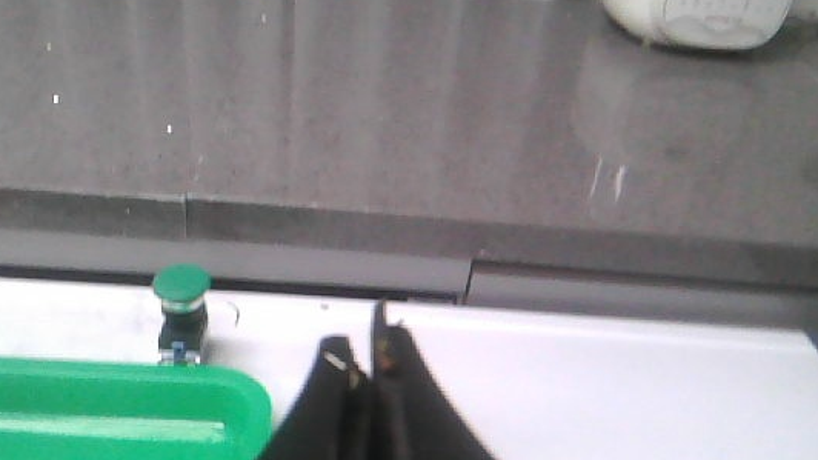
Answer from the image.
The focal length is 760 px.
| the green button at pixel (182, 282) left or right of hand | left |
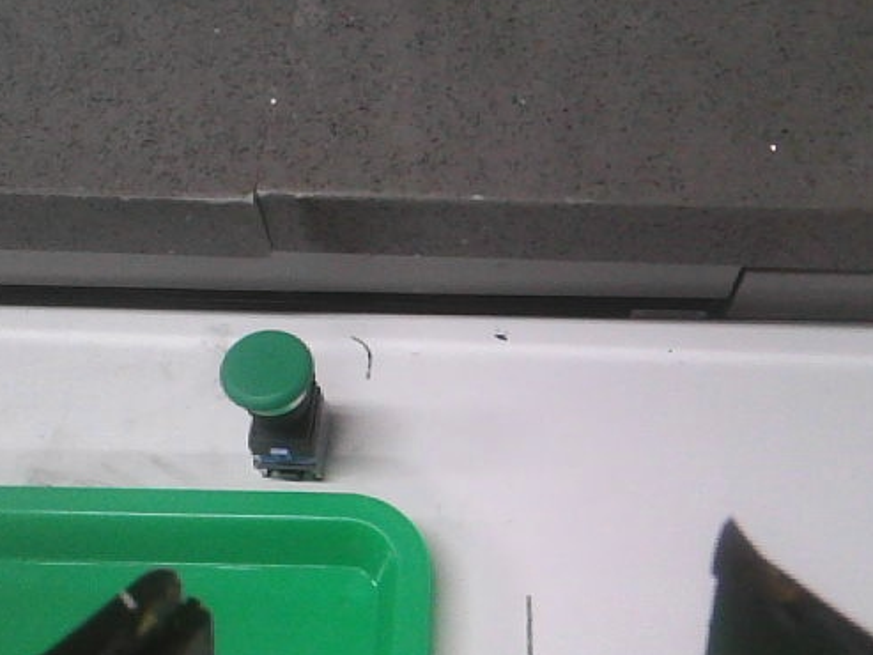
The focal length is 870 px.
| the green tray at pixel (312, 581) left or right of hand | left |
